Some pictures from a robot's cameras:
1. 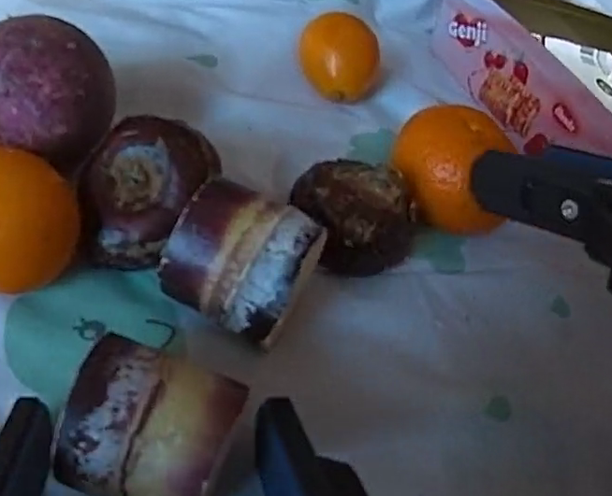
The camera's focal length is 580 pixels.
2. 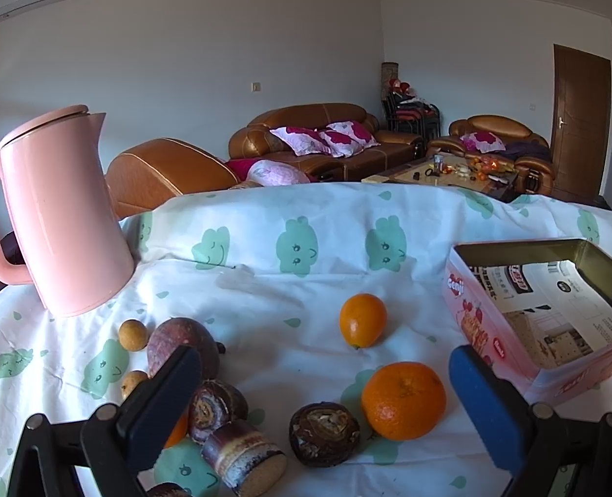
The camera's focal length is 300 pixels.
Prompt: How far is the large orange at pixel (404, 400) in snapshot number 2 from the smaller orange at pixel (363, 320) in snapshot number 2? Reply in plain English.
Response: Measured point to point, the large orange at pixel (404, 400) in snapshot number 2 and the smaller orange at pixel (363, 320) in snapshot number 2 are 7.5 centimetres apart.

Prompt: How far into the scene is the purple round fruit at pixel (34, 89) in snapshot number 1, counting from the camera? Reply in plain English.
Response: In camera coordinates, the purple round fruit at pixel (34, 89) in snapshot number 1 has a depth of 13.5 centimetres.

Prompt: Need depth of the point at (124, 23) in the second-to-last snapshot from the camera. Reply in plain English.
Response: The distance from the camera to the point at (124, 23) in the second-to-last snapshot is 23.4 centimetres.

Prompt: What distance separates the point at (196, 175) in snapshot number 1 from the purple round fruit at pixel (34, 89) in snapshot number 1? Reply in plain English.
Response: Straight-line distance, the point at (196, 175) in snapshot number 1 to the purple round fruit at pixel (34, 89) in snapshot number 1: 4.9 centimetres.

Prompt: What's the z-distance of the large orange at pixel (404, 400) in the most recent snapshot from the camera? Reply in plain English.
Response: The z-distance from the camera to the large orange at pixel (404, 400) in the most recent snapshot is 13.0 centimetres.

